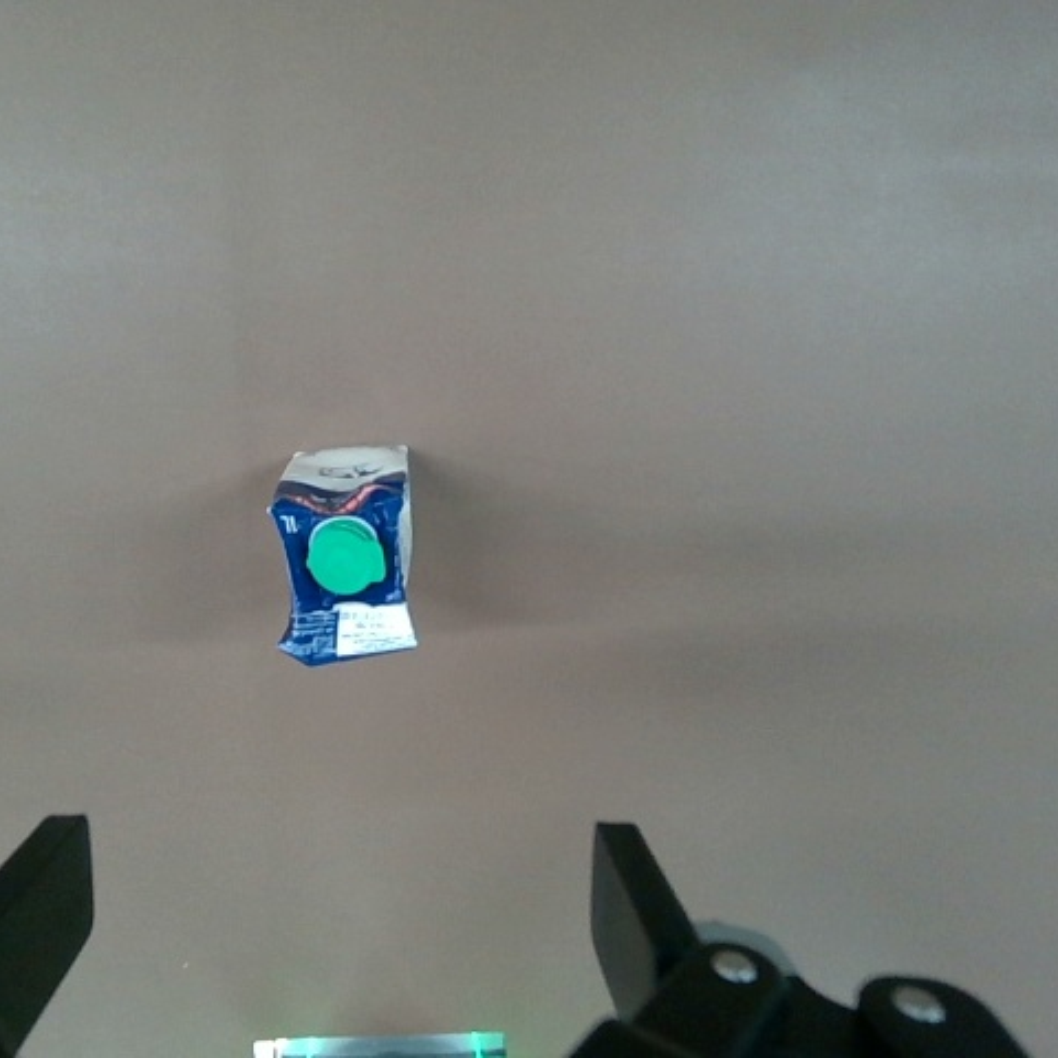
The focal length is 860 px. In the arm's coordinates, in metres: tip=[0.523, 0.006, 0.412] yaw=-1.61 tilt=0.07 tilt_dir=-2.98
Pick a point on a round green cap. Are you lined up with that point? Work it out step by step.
Round green cap: pixel (344, 549)
Spot straight below the gripper: (369, 576)
Offset right in the image ≈ -0.010 m
Offset up in the image ≈ 0.012 m
Image right, in the arm's axes = (cos(yaw), sin(yaw)) = (cos(-1.61), sin(-1.61)) = (-0.039, -0.999)
Image up, in the arm's axes = (-sin(yaw), cos(yaw)) = (0.999, -0.039)
Move = offset right × image right + offset up × image up = -0.010 × (-0.039, -0.999) + 0.012 × (0.999, -0.039) = (0.012, 0.010) m
Target = tip + move = (0.523, 0.006) + (0.012, 0.010) = (0.535, 0.016) m
Distance to move = √(0.012² + 0.010²) = 0.016 m
Lined up (within 0.02 m)? 0.016 < 0.02, so yes
